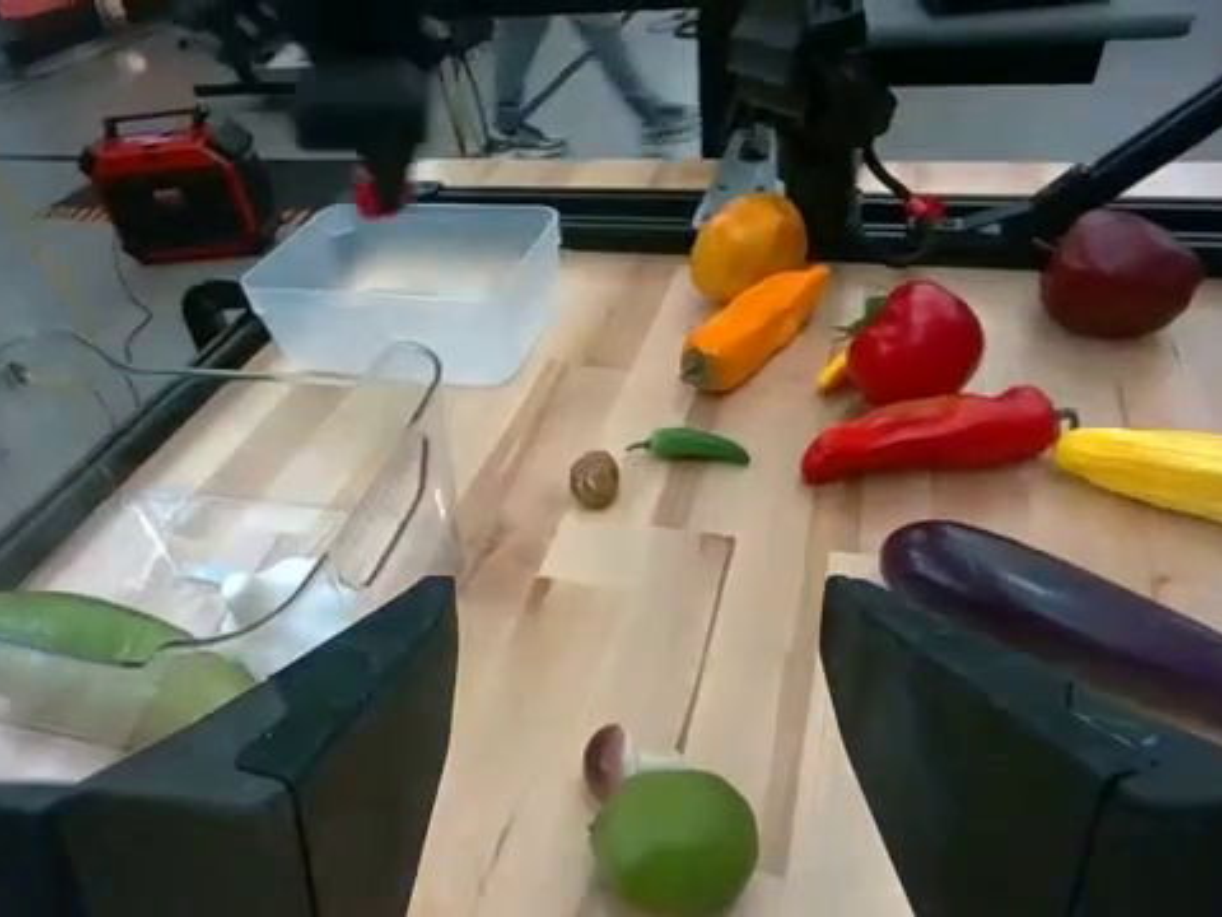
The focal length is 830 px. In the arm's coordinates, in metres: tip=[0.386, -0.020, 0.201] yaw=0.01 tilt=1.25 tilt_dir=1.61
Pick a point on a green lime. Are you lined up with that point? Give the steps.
Green lime: pixel (675, 826)
Spot straight below the gripper: below the picture
Gap right in the picture ≈ 0.009 m
Gap up in the picture ≈ 0.058 m
Picture right, in the arm's axes = (cos(yaw), sin(yaw)) = (cos(0.01), sin(0.01)) = (1.000, 0.010)
Picture up, in the arm's axes = (-sin(yaw), cos(yaw)) = (-0.010, 1.000)
Move = gap right × picture right + gap up × picture up = 0.009 × (1.000, 0.010) + 0.058 × (-0.010, 1.000) = (0.008, 0.058) m
Target = tip + move = (0.386, -0.020) + (0.008, 0.058) = (0.394, 0.038) m
Distance to move = √(0.008² + 0.058²) = 0.059 m
Lined up (within 0.02 m)? 0.059 ≥ 0.02, so no
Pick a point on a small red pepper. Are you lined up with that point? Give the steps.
Small red pepper: pixel (953, 431)
Spot straight below the gripper: below the picture
Gap right in the picture ≈ 0.159 m
Gap up in the picture ≈ 0.246 m
Picture right, in the arm's axes = (cos(yaw), sin(yaw)) = (cos(0.01), sin(0.01)) = (1.000, 0.010)
Picture up, in the arm's axes = (-sin(yaw), cos(yaw)) = (-0.010, 1.000)
Move = gap right × picture right + gap up × picture up = 0.159 × (1.000, 0.010) + 0.246 × (-0.010, 1.000) = (0.157, 0.248) m
Target = tip + move = (0.386, -0.020) + (0.157, 0.248) = (0.543, 0.228) m
Distance to move = √(0.157² + 0.248²) = 0.294 m
Lined up (within 0.02 m)? 0.294 ≥ 0.02, so no
